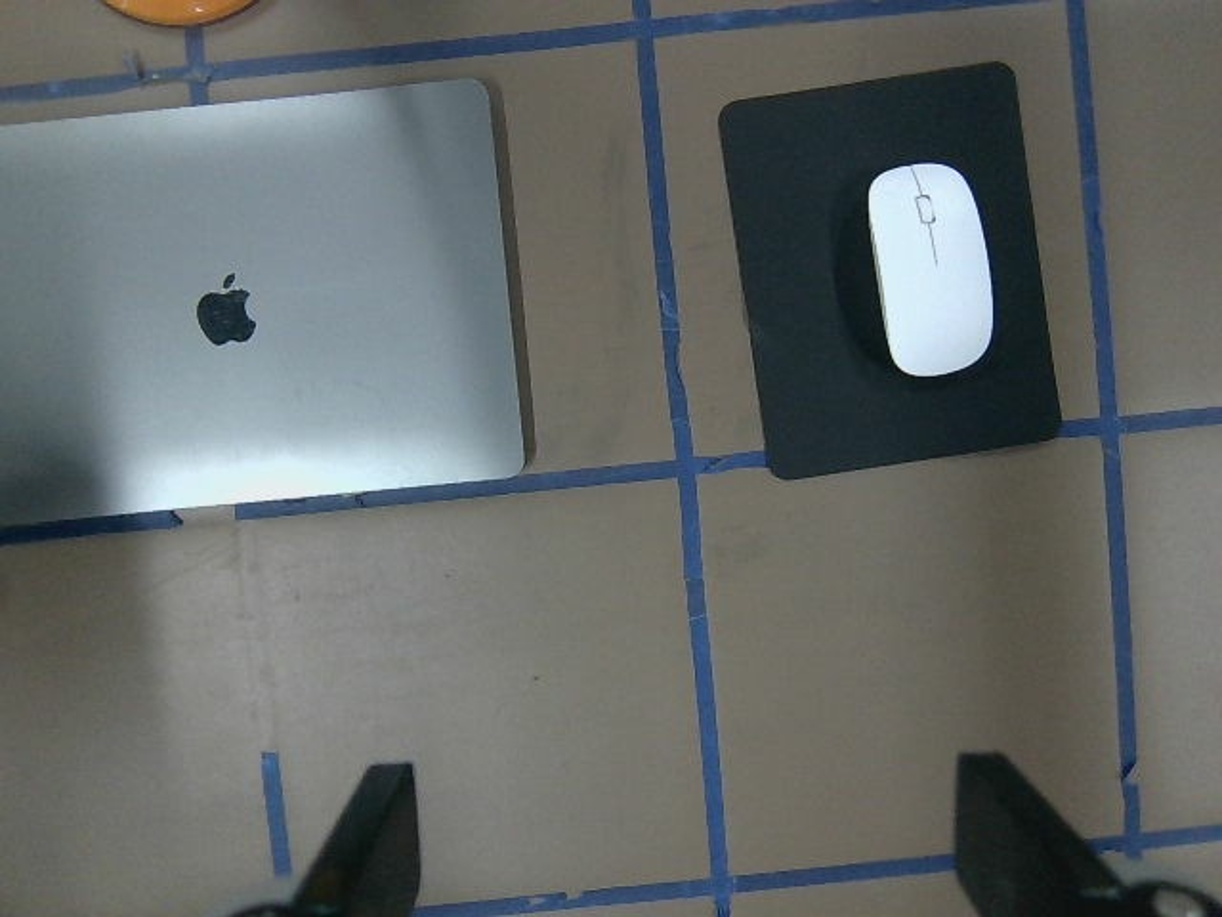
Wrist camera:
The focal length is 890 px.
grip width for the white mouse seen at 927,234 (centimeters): 5.9
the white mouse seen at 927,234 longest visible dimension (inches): 4.3
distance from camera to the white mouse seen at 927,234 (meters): 0.455
